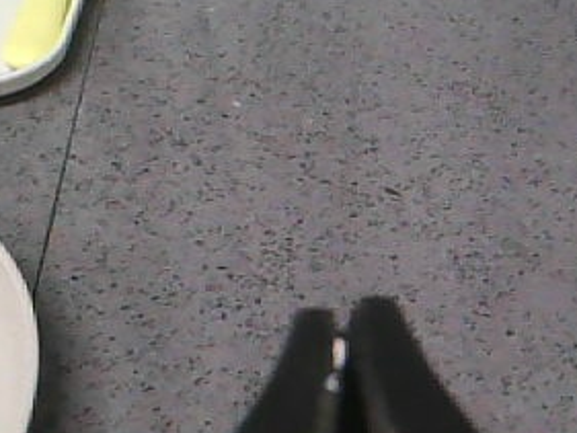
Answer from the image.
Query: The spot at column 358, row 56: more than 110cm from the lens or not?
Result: no
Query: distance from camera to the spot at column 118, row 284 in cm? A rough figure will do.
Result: 35
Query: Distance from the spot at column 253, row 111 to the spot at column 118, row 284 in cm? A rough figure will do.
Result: 10
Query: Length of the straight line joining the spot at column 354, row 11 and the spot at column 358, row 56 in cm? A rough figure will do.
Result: 4
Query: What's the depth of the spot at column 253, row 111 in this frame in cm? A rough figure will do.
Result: 41
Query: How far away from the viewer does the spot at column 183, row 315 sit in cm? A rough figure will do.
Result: 34
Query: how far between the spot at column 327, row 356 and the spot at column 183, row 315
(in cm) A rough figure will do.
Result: 24
